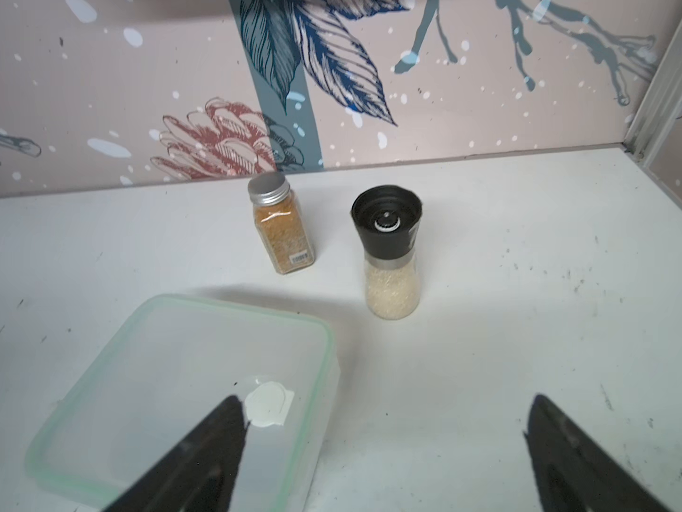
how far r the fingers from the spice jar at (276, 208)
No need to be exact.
299 millimetres.
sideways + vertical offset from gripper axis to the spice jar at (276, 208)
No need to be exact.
Left: 121 millimetres, down: 51 millimetres.
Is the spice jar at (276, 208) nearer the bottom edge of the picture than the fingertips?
No.
